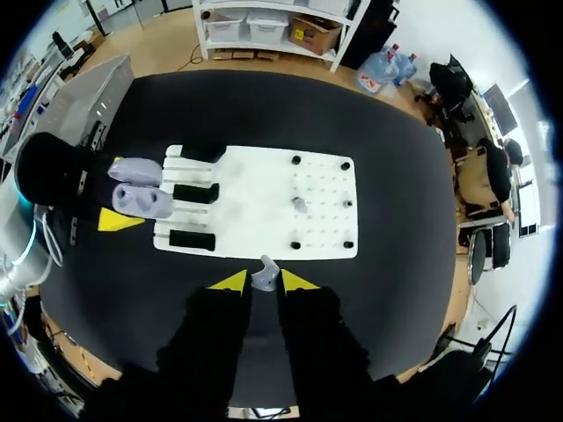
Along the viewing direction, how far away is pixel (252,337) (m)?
Somewhere near 0.223 m.
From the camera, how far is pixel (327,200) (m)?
I'd say 0.262 m.
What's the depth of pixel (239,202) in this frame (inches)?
Estimated at 9.7 in.
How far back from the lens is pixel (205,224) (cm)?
Looks like 23.7 cm.
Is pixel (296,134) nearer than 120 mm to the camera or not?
no
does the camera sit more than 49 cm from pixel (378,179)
no
